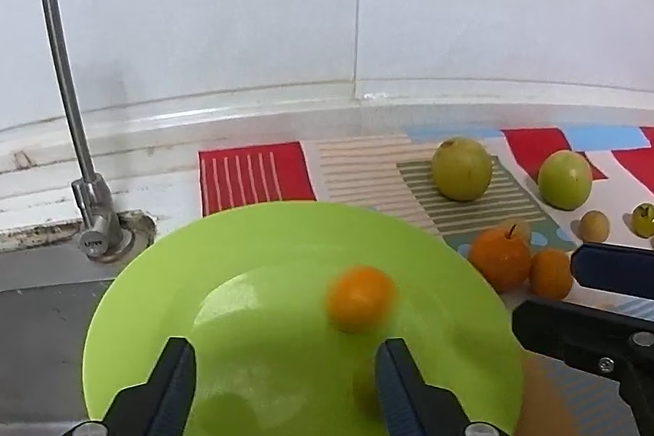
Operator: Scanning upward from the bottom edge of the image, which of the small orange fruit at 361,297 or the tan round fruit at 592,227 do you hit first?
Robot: the small orange fruit
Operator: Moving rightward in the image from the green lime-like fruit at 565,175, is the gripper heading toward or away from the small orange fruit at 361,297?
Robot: away from
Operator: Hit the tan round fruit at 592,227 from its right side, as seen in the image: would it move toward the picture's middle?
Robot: yes
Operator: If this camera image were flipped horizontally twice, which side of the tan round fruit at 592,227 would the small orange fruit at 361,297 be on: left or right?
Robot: left
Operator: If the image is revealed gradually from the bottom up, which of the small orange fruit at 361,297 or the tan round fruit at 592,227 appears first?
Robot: the small orange fruit
